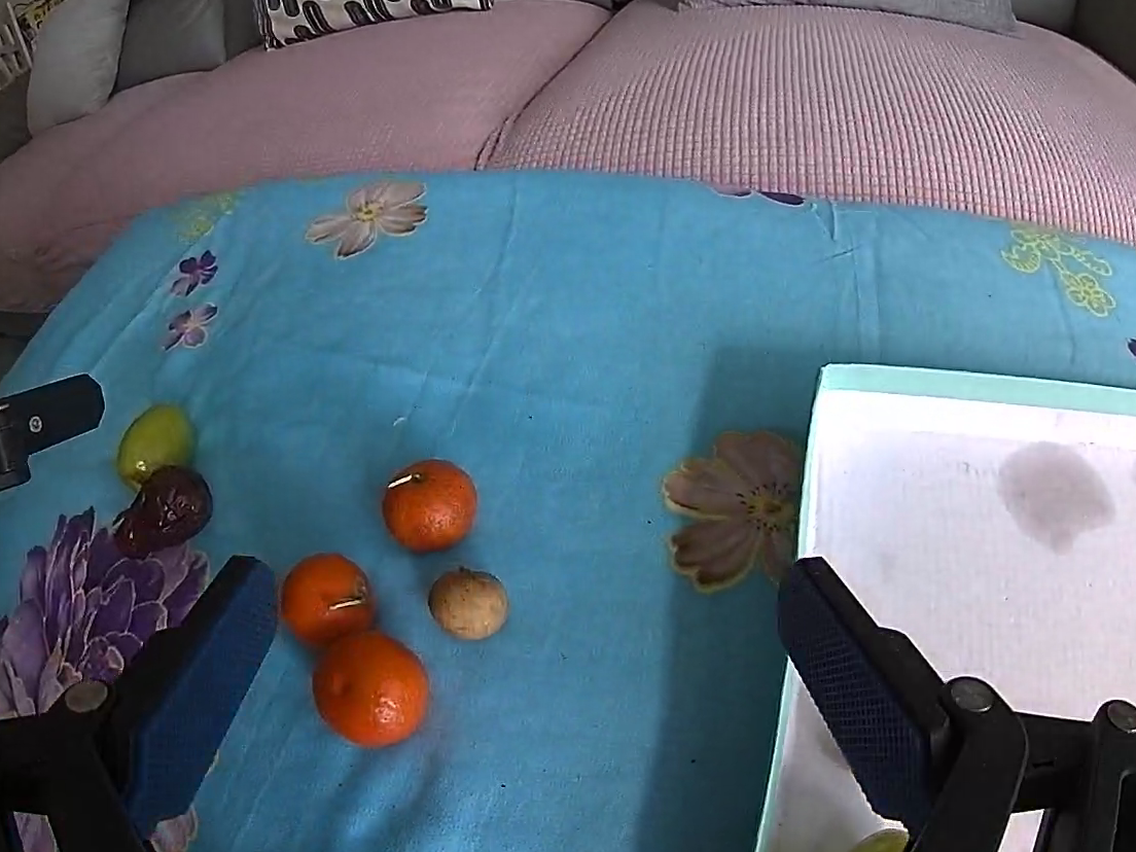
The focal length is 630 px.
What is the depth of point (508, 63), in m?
0.626
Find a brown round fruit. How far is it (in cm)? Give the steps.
Pixel: (465, 601)
Opposite edges: (430, 591), (506, 616)
Size in the image = √((506 - 430)² + (616 - 591)²) = 80 px
Physical size ≈ 2.7 cm
Depth = focal length × physical size / size in the image = 630 × 2.7 / 80 = 21.3 cm
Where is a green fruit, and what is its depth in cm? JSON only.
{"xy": [163, 433], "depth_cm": 28.0}
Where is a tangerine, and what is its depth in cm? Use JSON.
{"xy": [368, 679], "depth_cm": 17.8}
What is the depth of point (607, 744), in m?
0.174
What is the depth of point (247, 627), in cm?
9.4
